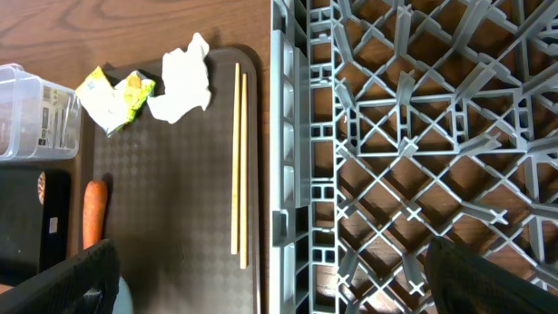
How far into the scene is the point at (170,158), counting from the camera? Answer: around 40.5 cm
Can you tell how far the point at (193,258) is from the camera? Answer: around 37.9 cm
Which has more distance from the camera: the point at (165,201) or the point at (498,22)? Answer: the point at (165,201)
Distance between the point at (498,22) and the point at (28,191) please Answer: around 70.4 cm
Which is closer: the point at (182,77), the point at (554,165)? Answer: the point at (554,165)
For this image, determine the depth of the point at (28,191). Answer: around 50.0 cm
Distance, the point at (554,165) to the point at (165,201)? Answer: around 42.3 cm
